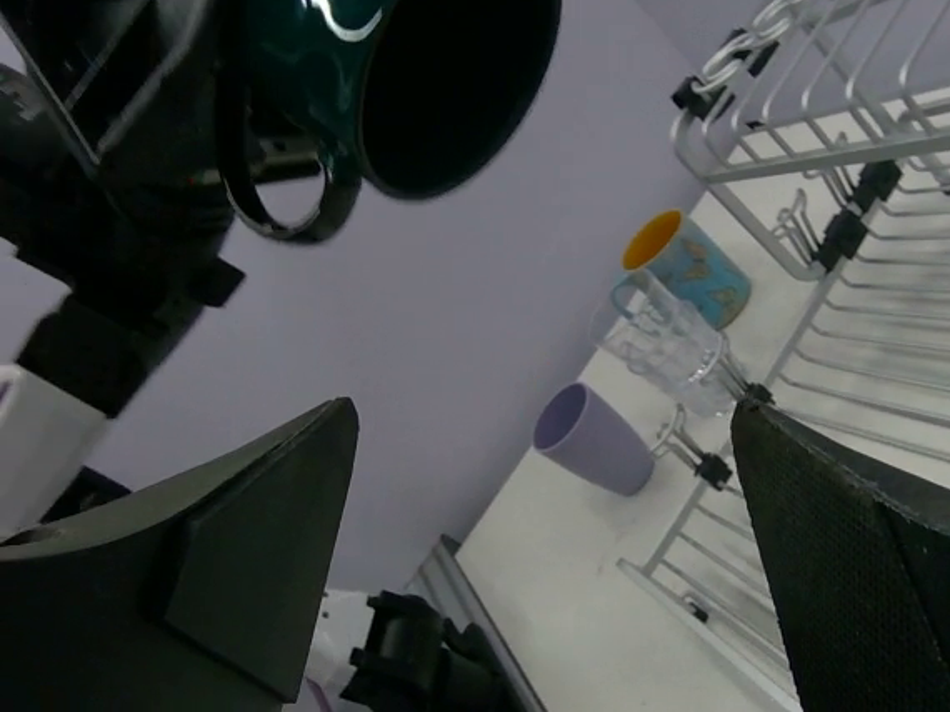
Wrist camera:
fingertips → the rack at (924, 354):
0.430 m
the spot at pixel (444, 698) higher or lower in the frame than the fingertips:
lower
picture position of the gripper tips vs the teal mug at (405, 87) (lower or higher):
lower
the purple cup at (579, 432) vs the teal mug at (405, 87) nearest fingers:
the teal mug
